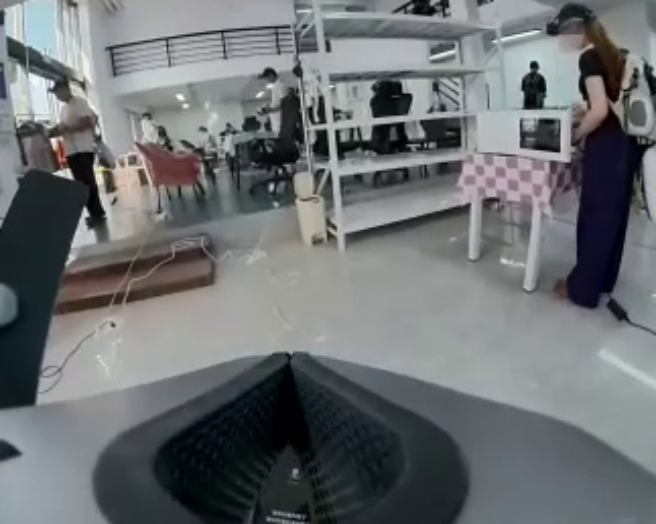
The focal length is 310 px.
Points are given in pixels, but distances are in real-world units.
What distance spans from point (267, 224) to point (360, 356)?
167.6 centimetres

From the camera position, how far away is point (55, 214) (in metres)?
0.142

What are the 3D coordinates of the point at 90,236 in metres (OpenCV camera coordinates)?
(-2.389, -0.184, 2.560)

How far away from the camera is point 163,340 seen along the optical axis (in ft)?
5.155

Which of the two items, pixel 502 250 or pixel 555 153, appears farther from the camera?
pixel 502 250

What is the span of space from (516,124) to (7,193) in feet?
12.600

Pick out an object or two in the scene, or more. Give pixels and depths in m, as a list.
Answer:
- handset (25, 289): 0.123 m

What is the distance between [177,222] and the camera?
2.724 meters

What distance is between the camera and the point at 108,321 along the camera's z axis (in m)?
1.708

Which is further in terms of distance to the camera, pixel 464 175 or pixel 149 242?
pixel 149 242

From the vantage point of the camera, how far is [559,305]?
153.5 centimetres

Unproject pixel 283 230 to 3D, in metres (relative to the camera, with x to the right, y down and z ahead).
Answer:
(-0.413, -0.288, 2.802)

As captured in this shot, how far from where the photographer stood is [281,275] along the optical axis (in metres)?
2.197

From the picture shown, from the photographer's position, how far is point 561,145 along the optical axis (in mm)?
1208

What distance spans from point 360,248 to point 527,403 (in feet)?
5.361

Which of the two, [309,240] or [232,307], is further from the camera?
[309,240]

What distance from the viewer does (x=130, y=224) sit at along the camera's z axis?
110.85 inches

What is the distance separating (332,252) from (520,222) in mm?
1778
